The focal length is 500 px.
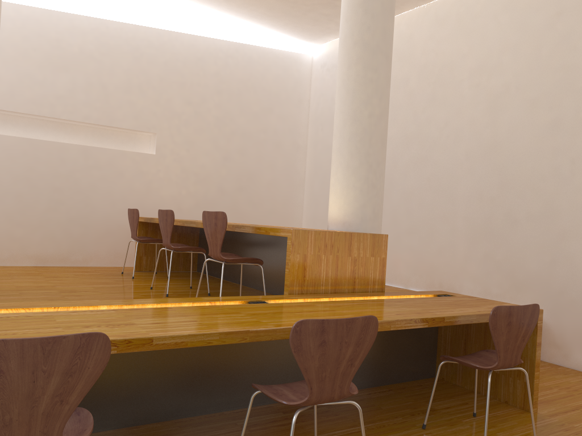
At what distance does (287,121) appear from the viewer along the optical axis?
719cm

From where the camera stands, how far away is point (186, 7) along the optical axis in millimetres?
6248

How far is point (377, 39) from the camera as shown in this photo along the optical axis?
381 cm

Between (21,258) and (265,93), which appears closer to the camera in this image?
(21,258)

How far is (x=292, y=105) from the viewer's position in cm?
723

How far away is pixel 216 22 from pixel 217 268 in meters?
3.36

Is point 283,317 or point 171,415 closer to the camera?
point 283,317

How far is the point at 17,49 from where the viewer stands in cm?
535

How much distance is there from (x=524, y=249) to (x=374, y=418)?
248cm

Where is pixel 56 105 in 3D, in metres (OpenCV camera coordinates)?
(-2.59, -1.24, 5.57)

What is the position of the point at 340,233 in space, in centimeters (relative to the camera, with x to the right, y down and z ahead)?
(31, 10, 312)

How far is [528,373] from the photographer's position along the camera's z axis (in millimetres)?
2964

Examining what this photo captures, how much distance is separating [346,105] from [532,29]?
201 centimetres

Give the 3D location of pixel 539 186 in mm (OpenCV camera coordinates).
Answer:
(2142, -272, 4341)

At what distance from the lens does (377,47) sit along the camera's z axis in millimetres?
3816

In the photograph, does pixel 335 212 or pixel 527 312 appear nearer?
pixel 527 312

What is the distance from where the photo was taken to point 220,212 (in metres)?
3.24

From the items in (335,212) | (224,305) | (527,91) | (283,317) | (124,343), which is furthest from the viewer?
(527,91)

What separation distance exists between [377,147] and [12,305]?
266cm

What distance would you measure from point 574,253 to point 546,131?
106 centimetres

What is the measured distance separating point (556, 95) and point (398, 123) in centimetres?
187

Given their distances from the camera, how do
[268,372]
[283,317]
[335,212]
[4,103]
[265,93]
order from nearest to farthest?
[283,317] → [268,372] → [335,212] → [4,103] → [265,93]

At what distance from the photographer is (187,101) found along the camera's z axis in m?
6.38
